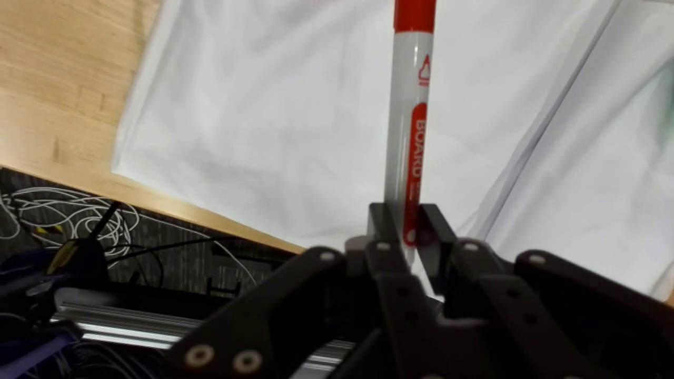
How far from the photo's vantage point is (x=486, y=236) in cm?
36.3

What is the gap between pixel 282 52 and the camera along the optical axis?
269mm

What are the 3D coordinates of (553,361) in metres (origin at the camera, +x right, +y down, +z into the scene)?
(0.041, 0.032, 0.072)

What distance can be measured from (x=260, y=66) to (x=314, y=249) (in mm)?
191

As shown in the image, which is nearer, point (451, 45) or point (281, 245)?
point (451, 45)

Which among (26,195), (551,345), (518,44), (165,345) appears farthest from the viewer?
(26,195)

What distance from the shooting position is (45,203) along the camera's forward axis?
127.6 centimetres

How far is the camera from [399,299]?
0.306 feet

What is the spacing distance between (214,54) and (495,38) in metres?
0.20

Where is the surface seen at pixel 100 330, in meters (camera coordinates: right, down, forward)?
(-0.249, 0.149, 0.408)

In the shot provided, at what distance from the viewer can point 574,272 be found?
0.11 metres

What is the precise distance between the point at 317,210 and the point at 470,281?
0.25 metres

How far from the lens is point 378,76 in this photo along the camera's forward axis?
28.1 cm

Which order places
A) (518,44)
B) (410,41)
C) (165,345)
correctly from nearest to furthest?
(410,41) → (518,44) → (165,345)

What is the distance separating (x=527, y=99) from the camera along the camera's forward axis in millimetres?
291

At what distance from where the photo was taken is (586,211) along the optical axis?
0.35m

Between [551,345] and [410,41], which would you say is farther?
[410,41]

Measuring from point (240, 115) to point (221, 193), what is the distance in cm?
7.5

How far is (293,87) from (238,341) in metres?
0.23

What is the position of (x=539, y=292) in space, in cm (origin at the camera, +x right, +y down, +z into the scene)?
(5.9, 3.0, 11.2)

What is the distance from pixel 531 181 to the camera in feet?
1.08

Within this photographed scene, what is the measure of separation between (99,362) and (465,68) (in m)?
0.49
